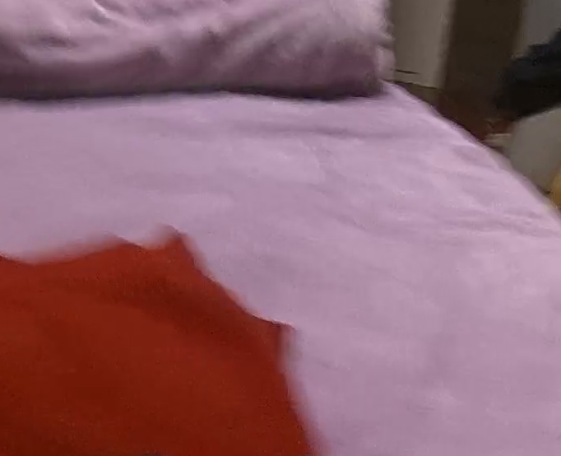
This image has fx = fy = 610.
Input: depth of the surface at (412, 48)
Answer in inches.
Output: 146.1 inches
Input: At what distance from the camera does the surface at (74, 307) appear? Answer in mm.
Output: 285 millimetres
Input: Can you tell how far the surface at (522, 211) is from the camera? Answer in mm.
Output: 513 millimetres
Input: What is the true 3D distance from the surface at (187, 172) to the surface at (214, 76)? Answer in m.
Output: 0.305 metres
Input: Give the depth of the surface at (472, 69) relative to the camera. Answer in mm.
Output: 3344 millimetres
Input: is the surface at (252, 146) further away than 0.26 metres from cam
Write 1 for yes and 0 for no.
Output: 1
